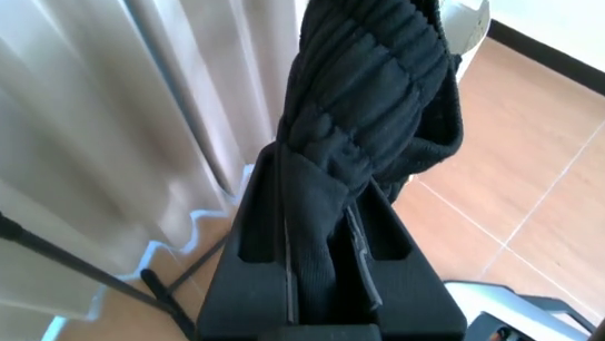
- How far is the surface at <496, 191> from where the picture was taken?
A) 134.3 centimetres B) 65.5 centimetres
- A
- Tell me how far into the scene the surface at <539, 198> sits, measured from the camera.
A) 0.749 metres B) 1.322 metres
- B
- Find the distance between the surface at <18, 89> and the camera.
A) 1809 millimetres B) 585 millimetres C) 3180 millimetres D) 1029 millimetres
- B
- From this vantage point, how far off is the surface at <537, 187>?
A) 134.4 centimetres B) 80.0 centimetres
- A
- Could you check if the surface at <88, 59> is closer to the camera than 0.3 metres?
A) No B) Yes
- A
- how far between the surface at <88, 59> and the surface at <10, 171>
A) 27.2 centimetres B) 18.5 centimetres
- A
